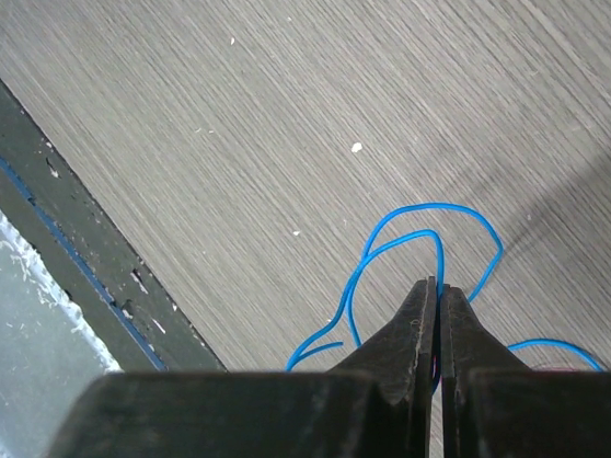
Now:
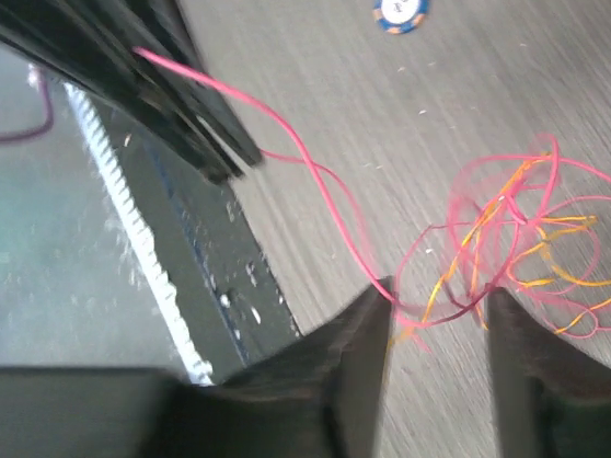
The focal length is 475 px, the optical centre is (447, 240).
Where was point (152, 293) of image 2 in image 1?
[65, 313]
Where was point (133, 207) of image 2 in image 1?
[8, 223]
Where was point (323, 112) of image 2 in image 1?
[130, 67]
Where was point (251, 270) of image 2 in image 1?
[137, 277]
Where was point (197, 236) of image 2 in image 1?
[76, 246]
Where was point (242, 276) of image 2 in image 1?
[132, 285]
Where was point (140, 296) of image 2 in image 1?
[57, 317]
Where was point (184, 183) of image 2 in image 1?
[40, 187]
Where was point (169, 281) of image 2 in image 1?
[70, 300]
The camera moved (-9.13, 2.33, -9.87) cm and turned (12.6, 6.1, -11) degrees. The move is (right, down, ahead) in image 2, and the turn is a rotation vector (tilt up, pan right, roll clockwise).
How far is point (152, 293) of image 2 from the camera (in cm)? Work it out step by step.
Match in image 1: (65, 313)
Lens distortion: small
Without the rotation = (65, 313) rotated by (-12.6, -6.1, 11) degrees = (-66, 345)
Shift in x = -66 - 152 = -218 px
Pixels from centre = -66 - 447 = -513 px
Depth = (focal length × move right - pixels from centre × move ahead) / shift = (475 × (-9.13) - (-513) × (-9.87)) / (-218) = (-4336.75 - 5063.31) / (-218) = -9400.06 / (-218) = 43.1 cm
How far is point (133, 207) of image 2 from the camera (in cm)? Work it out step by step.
Match in image 1: (8, 223)
Lens distortion: too large to triangulate
Estimated depth ≈ 43.0 cm
